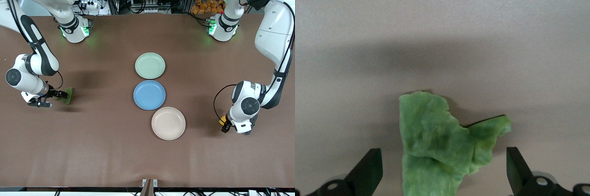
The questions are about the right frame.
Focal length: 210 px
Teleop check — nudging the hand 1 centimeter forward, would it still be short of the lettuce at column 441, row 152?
Yes
